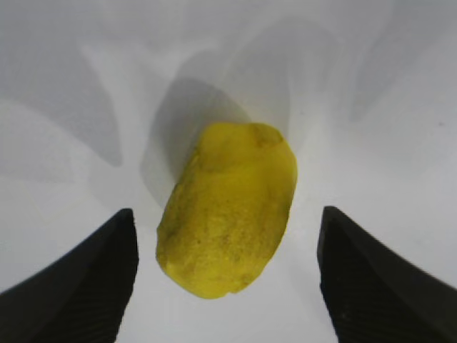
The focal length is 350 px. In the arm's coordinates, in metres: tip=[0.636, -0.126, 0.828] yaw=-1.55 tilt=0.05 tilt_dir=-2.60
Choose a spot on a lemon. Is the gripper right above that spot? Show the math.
Lemon: at (228, 209)
Going straight down, the gripper lands at: (226, 231)
Gap right in the image ≈ 0.000 m
Gap up in the image ≈ 0.010 m
Image right, in the arm's axes = (cos(yaw), sin(yaw)) = (cos(-1.55), sin(-1.55)) = (0.021, -1.000)
Image up, in the arm's axes = (-sin(yaw), cos(yaw)) = (1.000, 0.021)
Move = gap right · image right + gap up · image up = 0.000 · (0.021, -1.000) + 0.010 · (1.000, 0.021) = (0.010, 0.000) m
Target = tip + move = (0.636, -0.126) + (0.010, 0.000) = (0.646, -0.126) m
Length of the move = √(0.010² + 0.000²) = 0.010 m
Lined up (within 0.02 m)? 0.010 < 0.02, so yes
